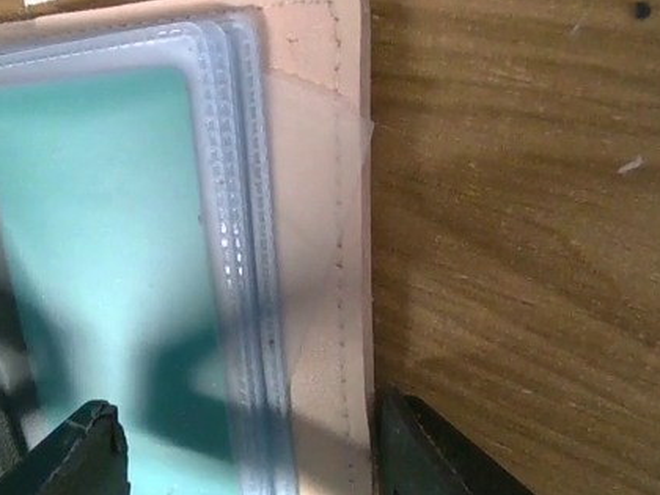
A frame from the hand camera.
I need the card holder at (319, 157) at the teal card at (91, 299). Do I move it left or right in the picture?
left
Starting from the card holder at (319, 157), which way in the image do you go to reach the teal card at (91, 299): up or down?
down
